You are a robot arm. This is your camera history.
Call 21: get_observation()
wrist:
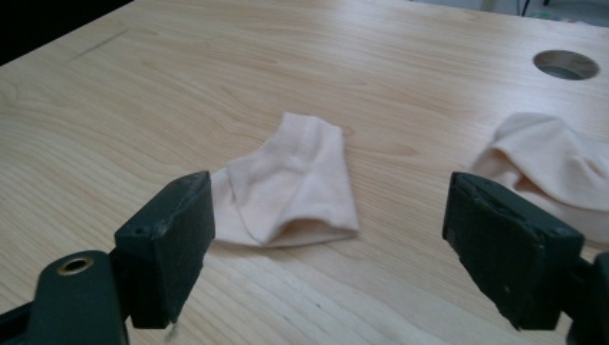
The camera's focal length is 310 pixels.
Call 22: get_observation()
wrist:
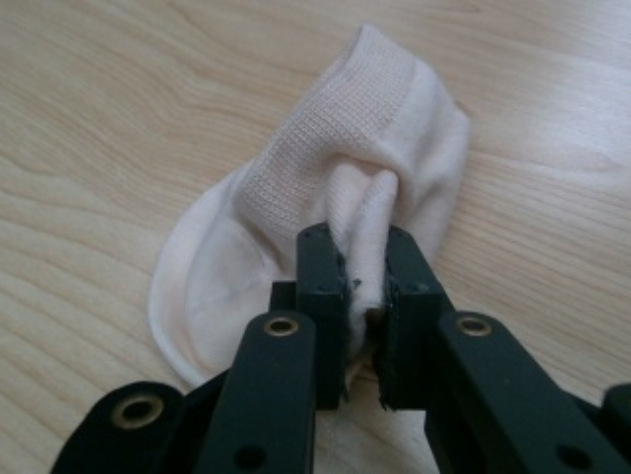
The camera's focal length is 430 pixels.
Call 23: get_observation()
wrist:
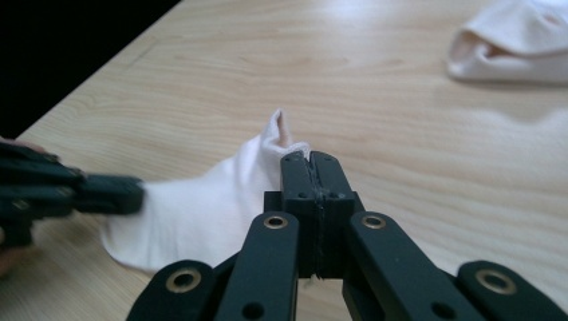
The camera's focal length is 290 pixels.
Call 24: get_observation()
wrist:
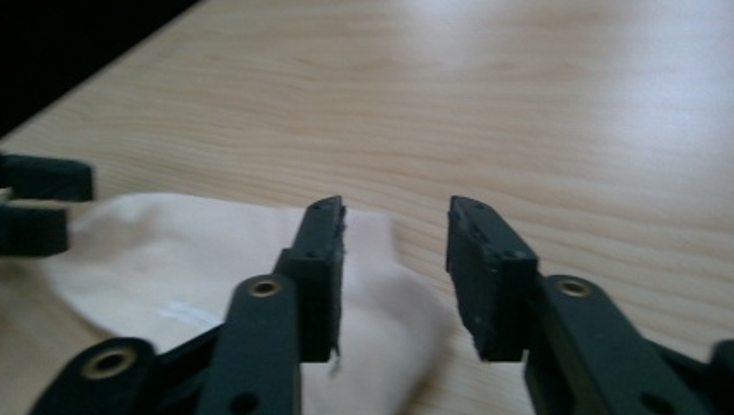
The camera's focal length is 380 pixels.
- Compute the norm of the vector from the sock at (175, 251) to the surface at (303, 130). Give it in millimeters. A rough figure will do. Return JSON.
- {"estimate_mm": 112}
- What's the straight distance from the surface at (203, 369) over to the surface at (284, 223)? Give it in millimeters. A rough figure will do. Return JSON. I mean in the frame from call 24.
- {"estimate_mm": 139}
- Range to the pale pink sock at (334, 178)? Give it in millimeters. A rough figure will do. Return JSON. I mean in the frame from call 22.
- {"estimate_mm": 95}
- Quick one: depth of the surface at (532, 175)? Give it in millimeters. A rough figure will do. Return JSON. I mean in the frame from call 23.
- {"estimate_mm": 157}
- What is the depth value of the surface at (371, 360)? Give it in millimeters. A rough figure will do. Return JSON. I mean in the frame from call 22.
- {"estimate_mm": 89}
